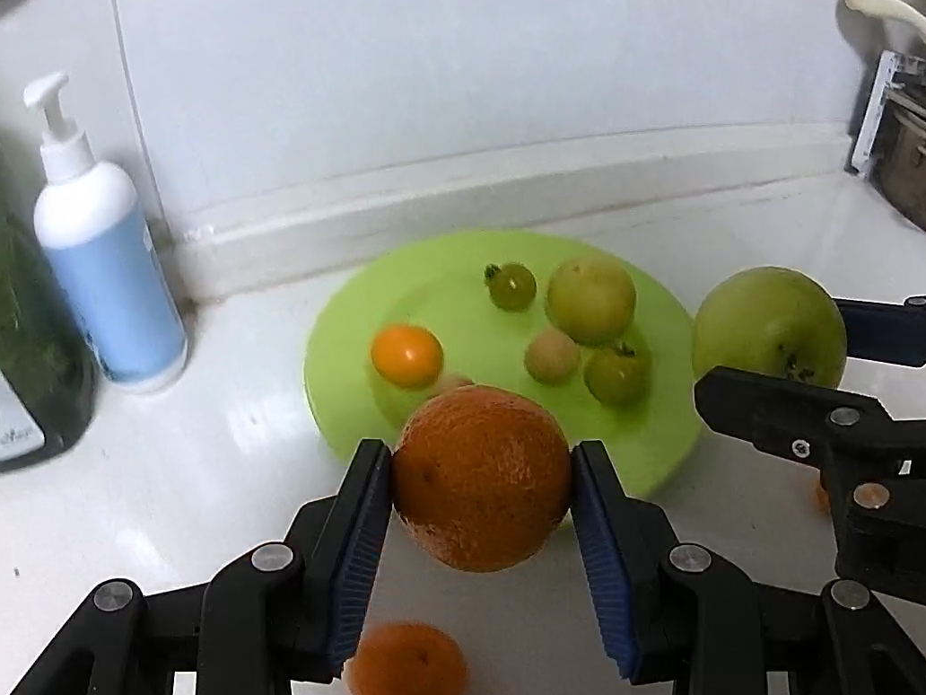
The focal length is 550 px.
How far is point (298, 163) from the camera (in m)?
0.337
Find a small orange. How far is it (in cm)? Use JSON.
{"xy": [408, 671], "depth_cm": 15.3}
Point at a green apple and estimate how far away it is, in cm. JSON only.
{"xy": [773, 322], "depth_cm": 13.3}
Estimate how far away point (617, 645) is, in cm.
7.1
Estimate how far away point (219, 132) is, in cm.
30.0
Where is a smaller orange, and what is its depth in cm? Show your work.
Location: (404, 350)
Opposite edges: (371, 356), (442, 356)
Size in the image = 442 - 371 = 71 px
Physical size ~ 3.7 cm
Distance = focal length * physical size / size in the image = 550 * 3.7 / 71 = 28.7 cm
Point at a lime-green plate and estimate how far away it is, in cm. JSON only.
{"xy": [429, 282], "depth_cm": 34.7}
